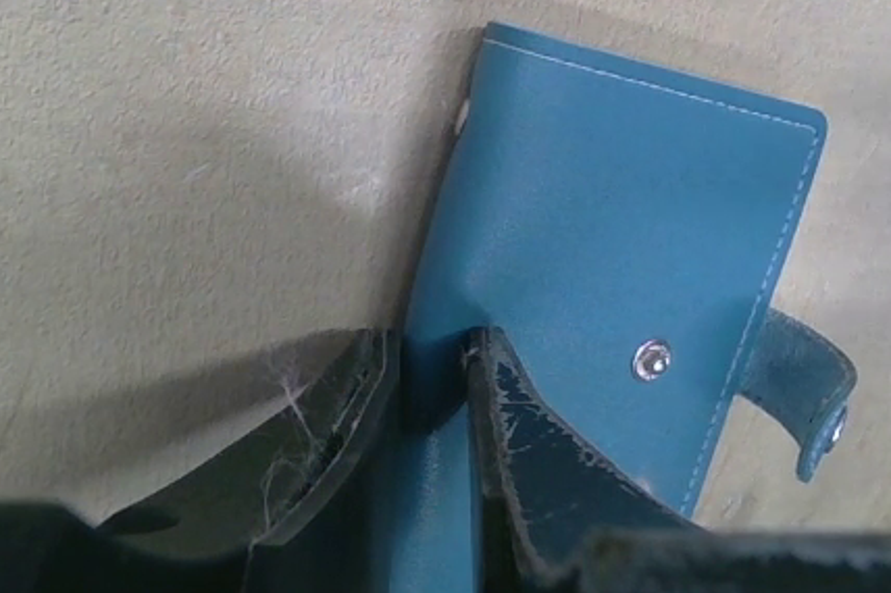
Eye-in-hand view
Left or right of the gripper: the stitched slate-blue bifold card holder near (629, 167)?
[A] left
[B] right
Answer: [B] right
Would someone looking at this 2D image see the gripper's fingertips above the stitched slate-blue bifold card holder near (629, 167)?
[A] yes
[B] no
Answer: [B] no
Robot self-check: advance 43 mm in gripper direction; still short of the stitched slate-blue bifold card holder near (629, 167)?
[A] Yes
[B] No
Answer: [B] No
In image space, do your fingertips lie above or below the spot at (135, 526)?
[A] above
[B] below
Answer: [A] above
